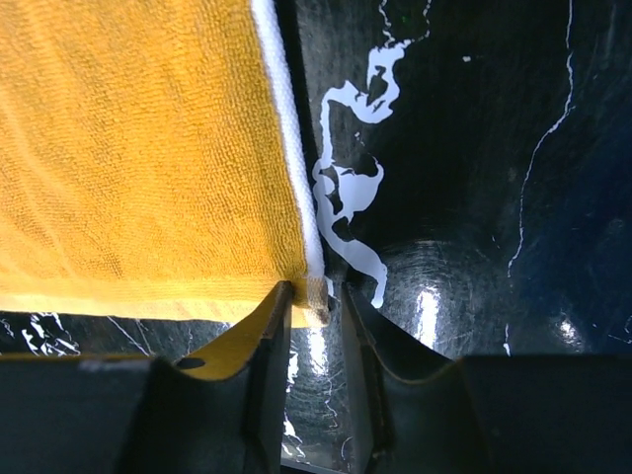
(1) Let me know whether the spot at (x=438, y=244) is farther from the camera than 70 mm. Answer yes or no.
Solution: Yes
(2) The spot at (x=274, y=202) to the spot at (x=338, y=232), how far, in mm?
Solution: Looks like 25 mm.
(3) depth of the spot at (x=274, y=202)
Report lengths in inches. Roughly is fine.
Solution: It's 5 in away.
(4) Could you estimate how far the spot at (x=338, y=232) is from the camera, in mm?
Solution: That's 138 mm.
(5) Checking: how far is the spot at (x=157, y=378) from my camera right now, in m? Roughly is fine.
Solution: The depth is 0.04 m.
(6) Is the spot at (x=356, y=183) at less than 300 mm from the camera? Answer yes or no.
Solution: Yes
